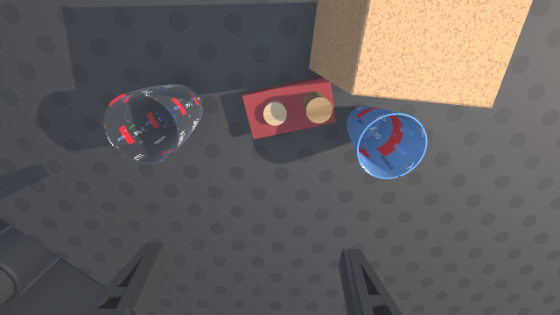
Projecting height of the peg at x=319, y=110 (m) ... 0.04
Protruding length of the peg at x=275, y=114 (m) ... 0.01
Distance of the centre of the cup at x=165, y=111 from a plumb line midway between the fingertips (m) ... 0.10
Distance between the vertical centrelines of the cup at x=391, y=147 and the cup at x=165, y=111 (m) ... 0.21
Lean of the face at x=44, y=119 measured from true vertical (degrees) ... 90
